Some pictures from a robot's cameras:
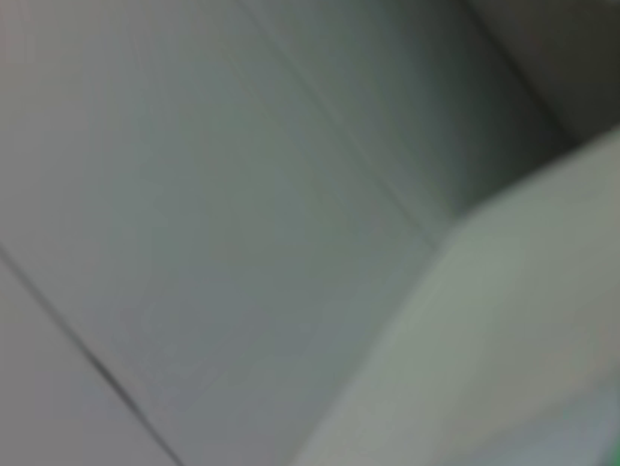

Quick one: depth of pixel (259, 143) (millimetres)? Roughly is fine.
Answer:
830
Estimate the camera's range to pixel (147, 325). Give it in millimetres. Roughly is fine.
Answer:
692
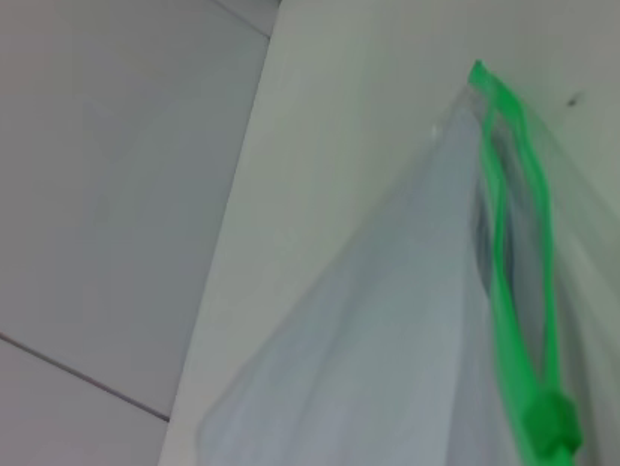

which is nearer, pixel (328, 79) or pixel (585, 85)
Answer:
pixel (585, 85)
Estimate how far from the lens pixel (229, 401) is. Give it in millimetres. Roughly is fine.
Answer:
509
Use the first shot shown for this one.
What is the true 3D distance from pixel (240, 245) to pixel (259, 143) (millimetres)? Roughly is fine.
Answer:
107
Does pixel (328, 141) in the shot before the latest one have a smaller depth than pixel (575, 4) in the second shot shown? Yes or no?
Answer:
No
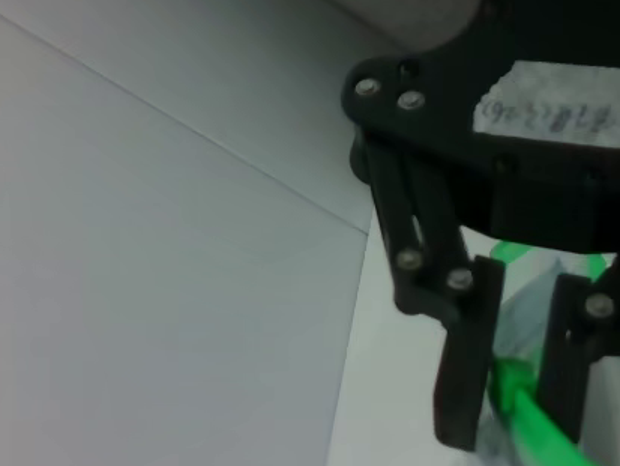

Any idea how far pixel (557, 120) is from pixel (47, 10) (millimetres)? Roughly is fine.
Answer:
680
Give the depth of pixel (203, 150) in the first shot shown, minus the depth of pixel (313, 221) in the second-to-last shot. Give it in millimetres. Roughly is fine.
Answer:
258
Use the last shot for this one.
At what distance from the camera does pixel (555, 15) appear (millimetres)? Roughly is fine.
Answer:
198
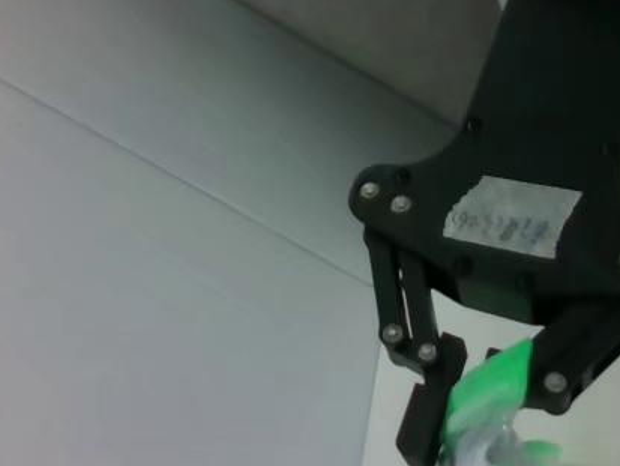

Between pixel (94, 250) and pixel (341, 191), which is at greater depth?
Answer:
pixel (341, 191)
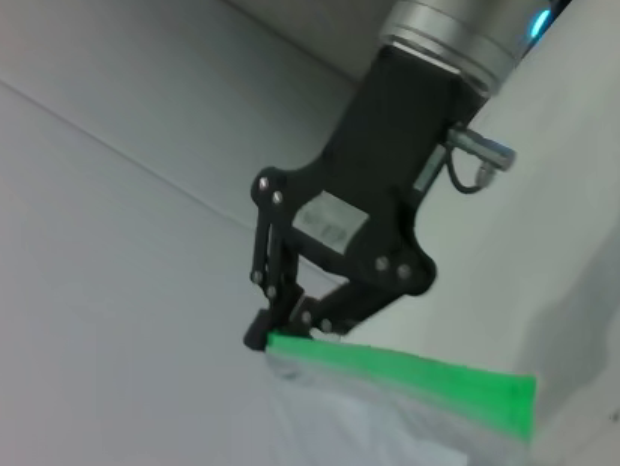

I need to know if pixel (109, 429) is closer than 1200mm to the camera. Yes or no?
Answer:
Yes
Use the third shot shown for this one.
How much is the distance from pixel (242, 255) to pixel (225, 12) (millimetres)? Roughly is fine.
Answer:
306
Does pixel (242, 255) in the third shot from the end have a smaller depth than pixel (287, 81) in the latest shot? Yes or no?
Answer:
Yes
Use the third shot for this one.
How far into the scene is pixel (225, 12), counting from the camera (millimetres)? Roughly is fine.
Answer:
932
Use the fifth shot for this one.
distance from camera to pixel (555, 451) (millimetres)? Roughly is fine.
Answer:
392
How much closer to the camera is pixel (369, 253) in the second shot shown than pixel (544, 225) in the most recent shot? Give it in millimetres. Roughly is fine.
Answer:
90
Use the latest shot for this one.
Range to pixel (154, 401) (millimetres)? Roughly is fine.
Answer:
687
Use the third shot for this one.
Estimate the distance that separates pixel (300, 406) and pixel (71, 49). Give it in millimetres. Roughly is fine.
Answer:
358
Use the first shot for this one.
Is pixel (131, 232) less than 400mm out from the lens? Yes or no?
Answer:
No
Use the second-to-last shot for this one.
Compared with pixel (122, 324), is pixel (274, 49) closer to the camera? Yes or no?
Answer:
No
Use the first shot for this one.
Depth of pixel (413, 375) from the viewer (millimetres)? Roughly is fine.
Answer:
711
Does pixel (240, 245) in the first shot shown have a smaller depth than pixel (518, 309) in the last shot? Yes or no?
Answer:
No
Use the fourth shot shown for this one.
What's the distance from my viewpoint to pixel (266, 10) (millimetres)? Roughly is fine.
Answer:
1058
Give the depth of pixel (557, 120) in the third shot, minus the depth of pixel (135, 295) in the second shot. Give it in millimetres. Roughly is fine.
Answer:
-431
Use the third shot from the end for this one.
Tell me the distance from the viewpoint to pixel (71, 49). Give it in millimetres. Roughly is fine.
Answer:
772
